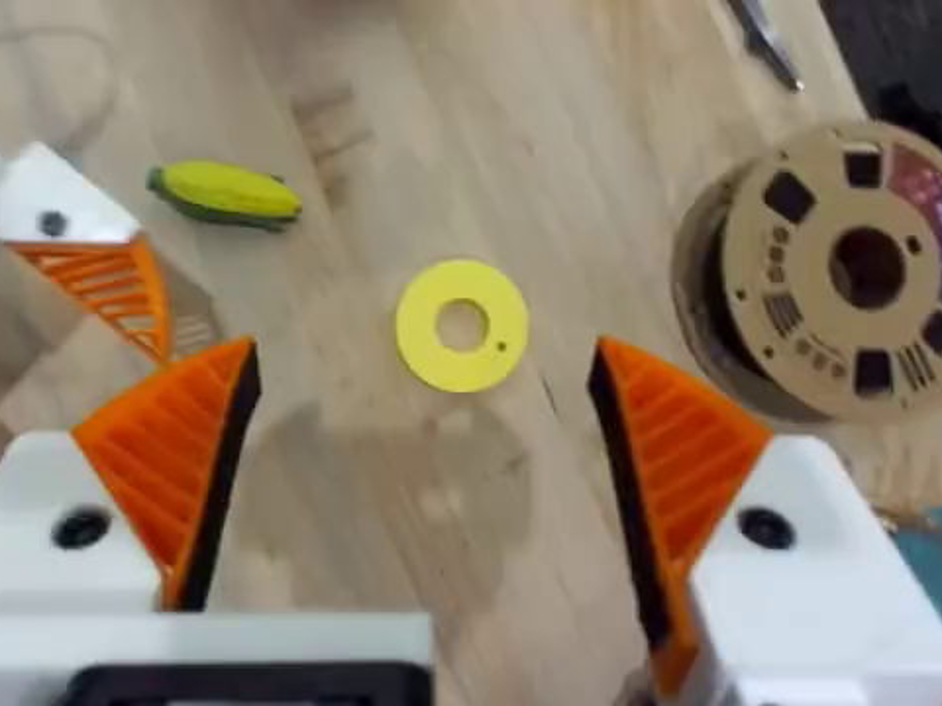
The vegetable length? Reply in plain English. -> It measures roughly 9.5 centimeters.
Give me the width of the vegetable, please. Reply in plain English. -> Something like 3.5 centimeters.
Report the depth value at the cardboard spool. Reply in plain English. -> Around 48.2 centimeters.
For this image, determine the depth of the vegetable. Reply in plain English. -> Estimated at 44.4 centimeters.
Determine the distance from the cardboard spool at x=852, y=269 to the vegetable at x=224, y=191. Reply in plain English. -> Estimated: 41.6 centimeters.
